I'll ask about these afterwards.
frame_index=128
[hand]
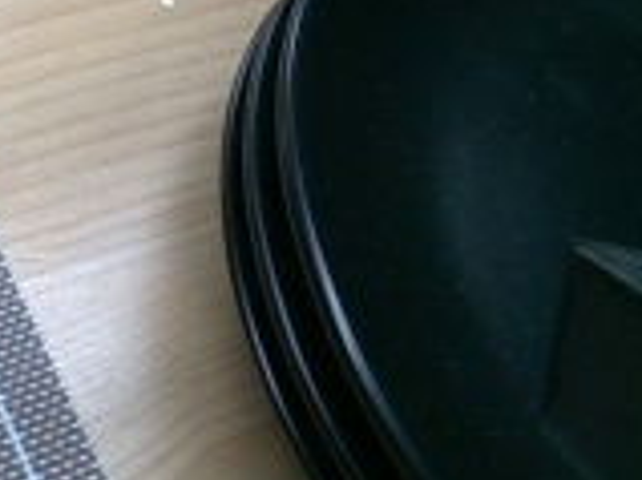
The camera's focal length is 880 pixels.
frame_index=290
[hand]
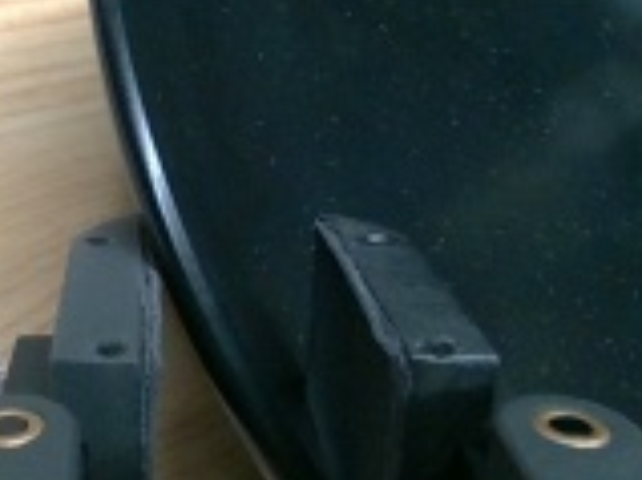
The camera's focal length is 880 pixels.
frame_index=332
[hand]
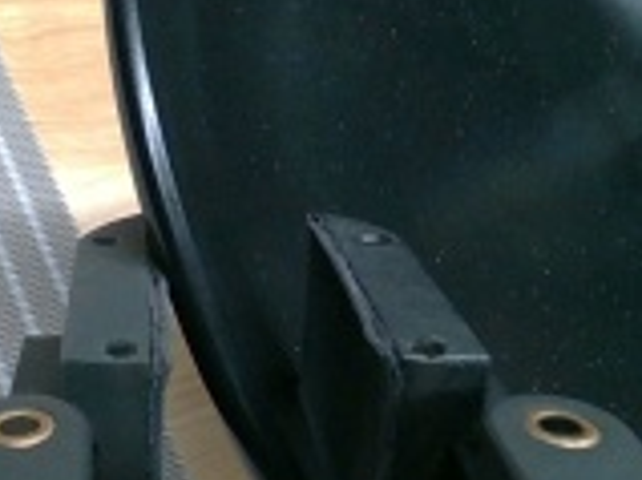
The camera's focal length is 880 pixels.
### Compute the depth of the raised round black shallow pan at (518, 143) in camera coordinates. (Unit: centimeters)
Roughly 20.5 cm.

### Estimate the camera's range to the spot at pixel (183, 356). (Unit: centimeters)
24.0 cm, roughly.

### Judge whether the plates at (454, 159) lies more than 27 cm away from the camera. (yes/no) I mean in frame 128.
No.

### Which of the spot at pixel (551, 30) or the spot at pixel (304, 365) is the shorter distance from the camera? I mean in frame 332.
The spot at pixel (304, 365).

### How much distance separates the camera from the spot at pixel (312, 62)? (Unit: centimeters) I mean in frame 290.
Roughly 17.9 cm from the viewpoint.

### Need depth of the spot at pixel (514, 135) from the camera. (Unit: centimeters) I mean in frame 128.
Roughly 19.7 cm from the viewpoint.

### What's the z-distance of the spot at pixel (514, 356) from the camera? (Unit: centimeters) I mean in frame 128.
The camera is 16.8 cm from the spot at pixel (514, 356).

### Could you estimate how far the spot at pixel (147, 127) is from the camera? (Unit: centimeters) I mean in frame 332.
It's 9.5 cm away.

